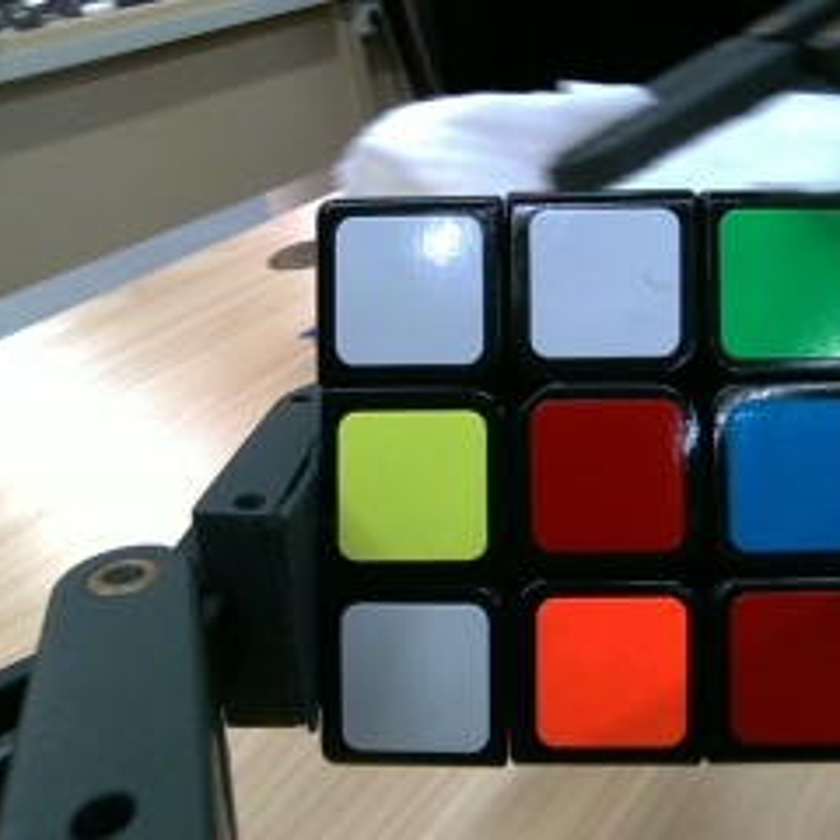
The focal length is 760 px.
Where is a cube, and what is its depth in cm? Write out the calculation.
Location: (607, 474)
Opposite edges: (607, 194), (607, 761)
Size in pixels = 761 − 194 = 567 px
True size ≈ 6.1 cm
Distance = focal length × true size ÷ size in pixels = 760 × 6.1 ÷ 567 = 8.2 cm
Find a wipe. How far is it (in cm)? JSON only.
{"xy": [813, 148], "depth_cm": 11.3}
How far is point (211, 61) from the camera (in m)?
1.521
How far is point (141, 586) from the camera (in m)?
0.070
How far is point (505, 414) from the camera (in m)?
0.083
